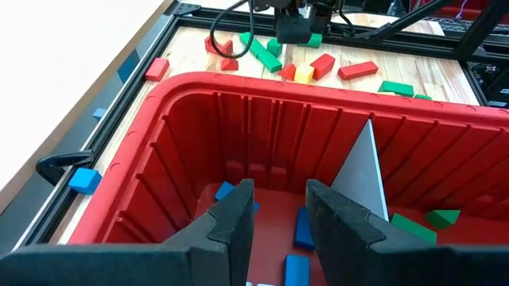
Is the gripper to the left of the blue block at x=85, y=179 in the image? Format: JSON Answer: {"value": false}
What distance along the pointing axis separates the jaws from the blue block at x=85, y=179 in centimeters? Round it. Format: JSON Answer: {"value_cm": 24}
